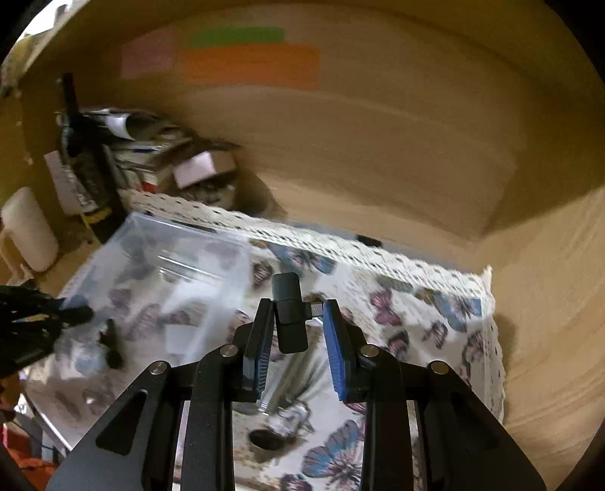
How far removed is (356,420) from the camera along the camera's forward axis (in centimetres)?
17.6

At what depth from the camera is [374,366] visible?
69 mm

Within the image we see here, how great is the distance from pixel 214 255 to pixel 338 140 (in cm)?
22.9

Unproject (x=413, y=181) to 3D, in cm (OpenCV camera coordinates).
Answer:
(16.9, -9.9, 29.7)

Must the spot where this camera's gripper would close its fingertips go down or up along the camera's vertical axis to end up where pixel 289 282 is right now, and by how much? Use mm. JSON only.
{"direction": "up", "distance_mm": 19}

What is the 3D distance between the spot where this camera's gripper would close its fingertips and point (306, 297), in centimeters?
14.4

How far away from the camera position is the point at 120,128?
0.719 ft

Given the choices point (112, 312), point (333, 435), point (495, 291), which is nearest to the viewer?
point (333, 435)

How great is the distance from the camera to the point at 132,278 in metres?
0.26

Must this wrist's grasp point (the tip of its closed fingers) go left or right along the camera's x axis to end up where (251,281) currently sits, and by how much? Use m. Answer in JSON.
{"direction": "left", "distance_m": 0.056}

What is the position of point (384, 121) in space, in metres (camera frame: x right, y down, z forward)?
(0.114, -0.167, 0.255)

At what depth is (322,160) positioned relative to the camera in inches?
12.61

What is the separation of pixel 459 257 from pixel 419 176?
0.18m

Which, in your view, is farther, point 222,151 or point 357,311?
point 222,151

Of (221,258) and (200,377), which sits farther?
(221,258)

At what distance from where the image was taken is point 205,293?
259mm

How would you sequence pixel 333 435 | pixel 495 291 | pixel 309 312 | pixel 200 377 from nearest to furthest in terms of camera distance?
1. pixel 200 377
2. pixel 309 312
3. pixel 333 435
4. pixel 495 291

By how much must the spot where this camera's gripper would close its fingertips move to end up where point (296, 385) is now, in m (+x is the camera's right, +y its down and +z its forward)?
(-0.001, 0.093, 0.067)

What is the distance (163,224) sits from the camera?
23.1 centimetres

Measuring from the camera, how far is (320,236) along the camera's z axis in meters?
0.31

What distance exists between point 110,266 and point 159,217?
110 millimetres

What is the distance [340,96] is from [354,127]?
46 millimetres

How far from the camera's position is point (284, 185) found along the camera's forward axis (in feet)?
1.20

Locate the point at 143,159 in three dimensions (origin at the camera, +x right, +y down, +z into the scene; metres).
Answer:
(-0.210, -0.125, 0.252)

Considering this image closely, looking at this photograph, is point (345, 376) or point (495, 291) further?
point (495, 291)

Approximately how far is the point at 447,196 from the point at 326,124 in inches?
8.10

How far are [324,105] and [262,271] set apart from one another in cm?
23.2
